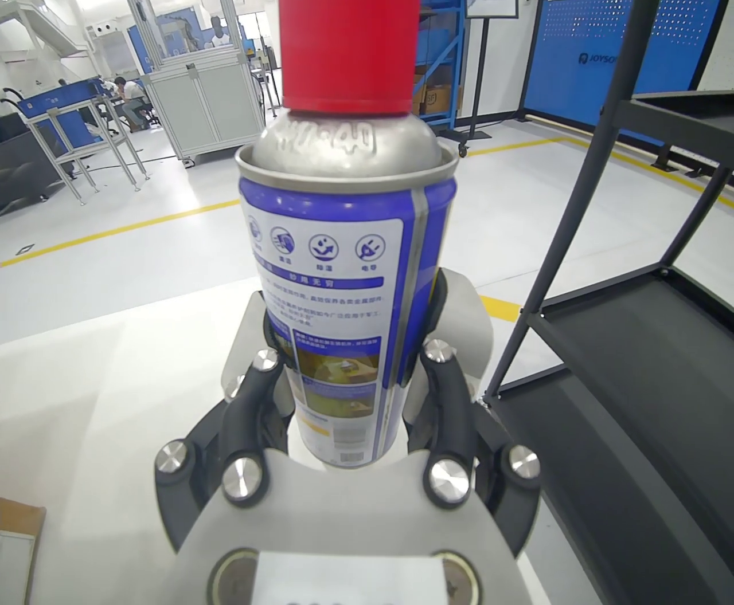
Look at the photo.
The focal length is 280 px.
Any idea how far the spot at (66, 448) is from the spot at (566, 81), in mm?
Straight line: 3298 mm.

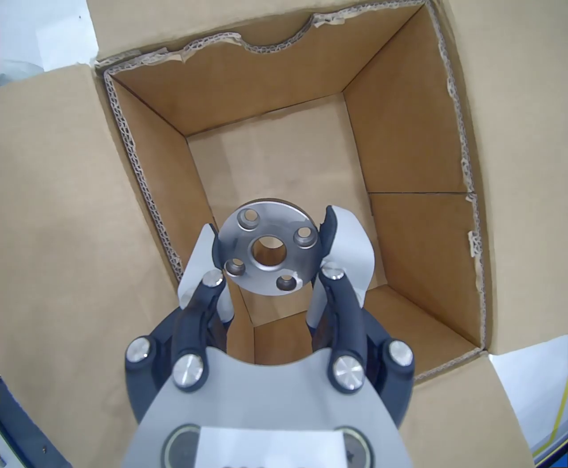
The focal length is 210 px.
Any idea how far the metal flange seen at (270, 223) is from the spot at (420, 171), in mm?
Straight line: 177 mm.

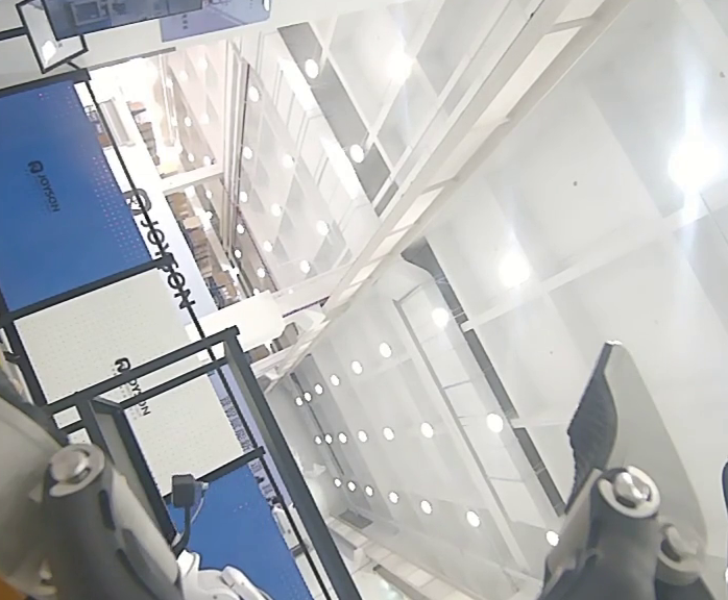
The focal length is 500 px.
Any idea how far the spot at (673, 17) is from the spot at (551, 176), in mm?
Straight line: 1713 mm.

